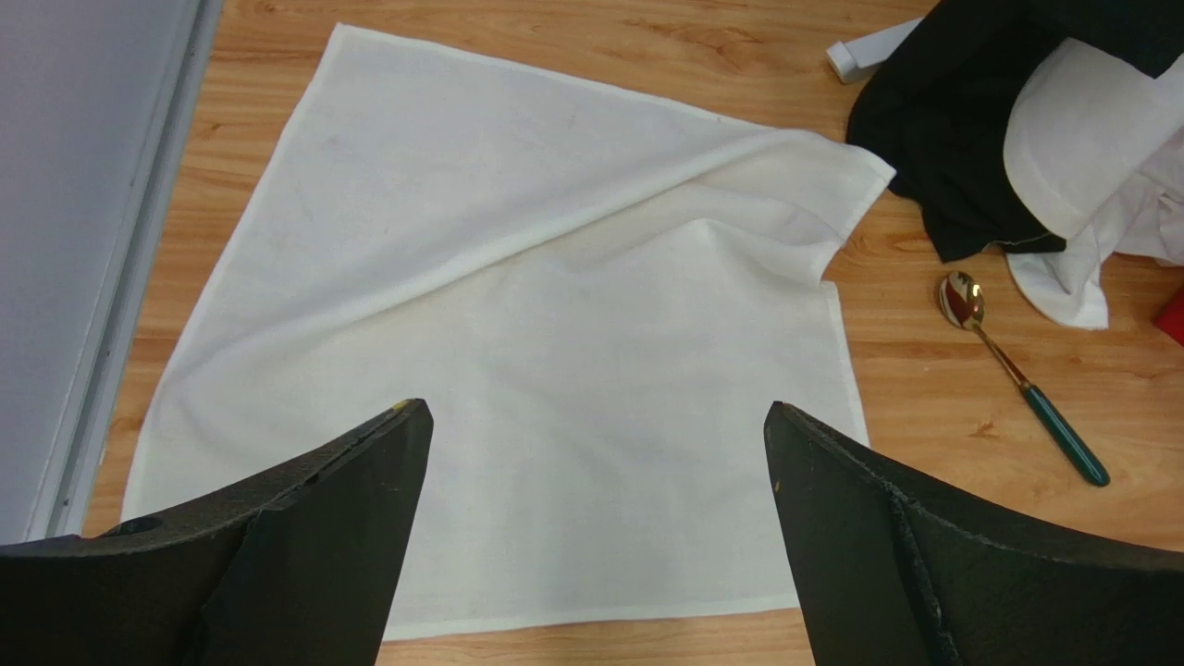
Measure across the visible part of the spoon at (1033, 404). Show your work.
True span ≈ 17.5 cm
Opposite edges: (946, 277), (1083, 476)
Span in pixels = √((1083 - 946)² + (476 - 277)²) = 242 px
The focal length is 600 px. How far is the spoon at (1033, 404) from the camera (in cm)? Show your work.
Depth = focal length × true span / span in pixels = 600 × 17.5 / 242 = 43.4 cm
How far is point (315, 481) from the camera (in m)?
0.091
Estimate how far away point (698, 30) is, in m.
0.545
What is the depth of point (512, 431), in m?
0.400
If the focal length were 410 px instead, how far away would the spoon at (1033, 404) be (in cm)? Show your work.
Depth = focal length × true span / span in pixels = 410 × 17.5 / 242 = 29.6 cm
